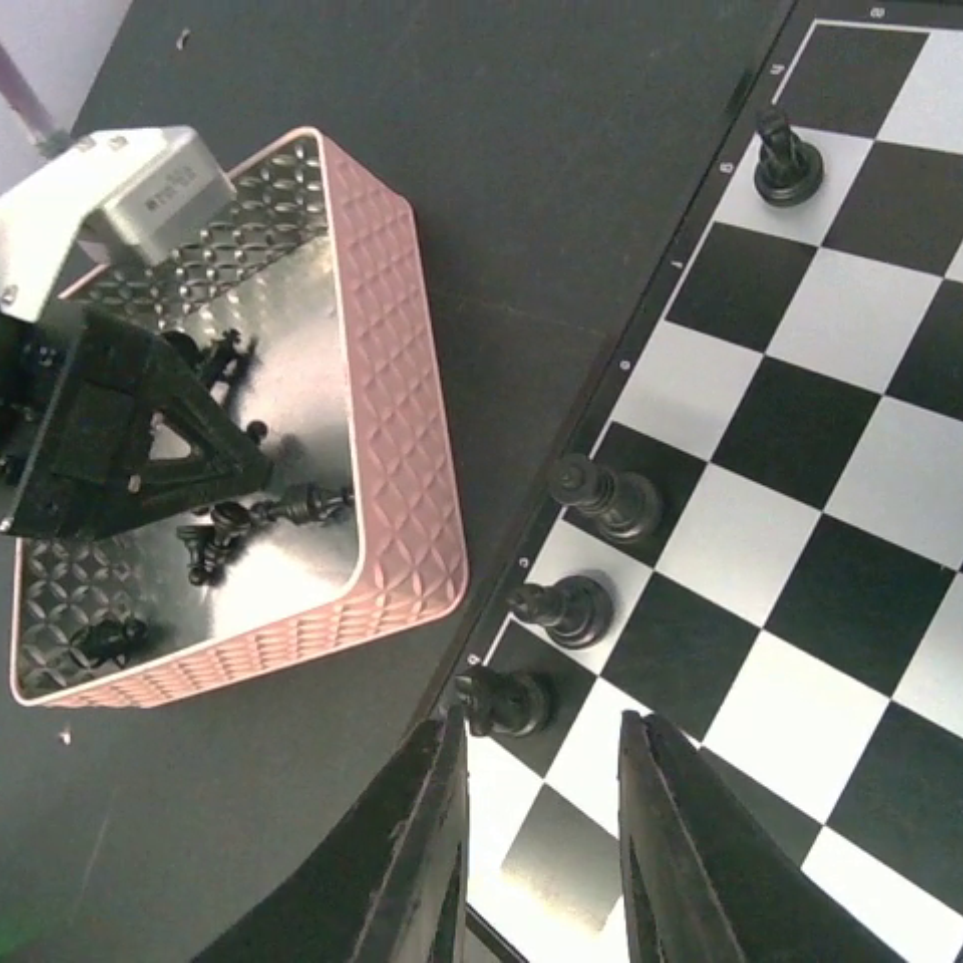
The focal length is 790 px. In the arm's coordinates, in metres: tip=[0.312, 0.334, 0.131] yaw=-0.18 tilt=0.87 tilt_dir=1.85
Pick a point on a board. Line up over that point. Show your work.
Board: pixel (885, 390)
Going straight down, the gripper lands at: (753, 741)
Offset right in the picture ≈ 0.039 m
Offset up in the picture ≈ 0.080 m
Picture right, in the arm's axes = (cos(yaw), sin(yaw)) = (cos(-0.18), sin(-0.18)) = (0.984, -0.179)
Picture up, in the arm's axes = (-sin(yaw), cos(yaw)) = (0.179, 0.984)
Move = offset right * picture right + offset up * picture up = 0.039 * (0.984, -0.179) + 0.080 * (0.179, 0.984) = (0.053, 0.072) m
New position = tip + move = (0.312, 0.334) + (0.053, 0.072) = (0.365, 0.406) m
Length of the move = sqrt(0.053^2 + 0.072^2) = 0.089 m
Lined up to begin with (within 0.02 m)? 0.089 >= 0.02, so no
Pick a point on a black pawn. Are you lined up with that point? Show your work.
Black pawn: pixel (574, 606)
Going straight down, the gripper lands at: (753, 741)
Offset right in the picture ≈ -0.040 m
Offset up in the picture ≈ 0.033 m
Picture right, in the arm's axes = (cos(yaw), sin(yaw)) = (cos(-0.18), sin(-0.18)) = (0.984, -0.179)
Picture up, in the arm's axes = (-sin(yaw), cos(yaw)) = (0.179, 0.984)
Move = offset right * picture right + offset up * picture up = -0.040 * (0.984, -0.179) + 0.033 * (0.179, 0.984) = (-0.033, 0.040) m
New position = tip + move = (0.312, 0.334) + (-0.033, 0.040) = (0.279, 0.374) m
Length of the move = sqrt((-0.033)^2 + 0.040^2) = 0.052 m
Lined up (within 0.02 m)? 0.052 >= 0.02, so no
